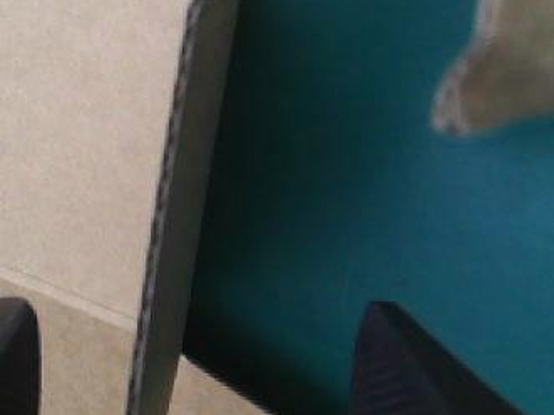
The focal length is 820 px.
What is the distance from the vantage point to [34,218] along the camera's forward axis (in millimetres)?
225

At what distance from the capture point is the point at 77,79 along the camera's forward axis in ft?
0.662

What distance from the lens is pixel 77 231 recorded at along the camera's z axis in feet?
0.722

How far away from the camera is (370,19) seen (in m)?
0.169

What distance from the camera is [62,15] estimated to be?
0.647 ft

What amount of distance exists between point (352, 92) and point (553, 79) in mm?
39

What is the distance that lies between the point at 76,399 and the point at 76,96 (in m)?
0.096

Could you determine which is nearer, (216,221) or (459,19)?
(459,19)

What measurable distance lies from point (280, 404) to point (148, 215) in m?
0.058

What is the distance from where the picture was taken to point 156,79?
19.3cm

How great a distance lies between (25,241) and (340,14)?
4.49 inches

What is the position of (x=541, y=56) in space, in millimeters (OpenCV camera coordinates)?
(49, -28, 159)

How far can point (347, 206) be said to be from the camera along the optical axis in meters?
0.188

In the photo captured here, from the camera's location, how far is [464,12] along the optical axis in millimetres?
162

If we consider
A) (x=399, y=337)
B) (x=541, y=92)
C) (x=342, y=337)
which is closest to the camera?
(x=399, y=337)

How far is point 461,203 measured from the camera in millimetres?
177

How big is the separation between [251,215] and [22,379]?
96 mm

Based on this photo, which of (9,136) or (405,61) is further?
(9,136)

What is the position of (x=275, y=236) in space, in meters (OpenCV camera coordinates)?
(0.000, 0.007, 0.198)

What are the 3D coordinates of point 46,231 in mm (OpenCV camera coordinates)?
(-64, 7, 225)

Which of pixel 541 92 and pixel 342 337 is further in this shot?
pixel 342 337

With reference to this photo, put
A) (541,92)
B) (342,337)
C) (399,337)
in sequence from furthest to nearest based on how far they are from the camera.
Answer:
(342,337) > (541,92) > (399,337)

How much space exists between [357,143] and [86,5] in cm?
7.3
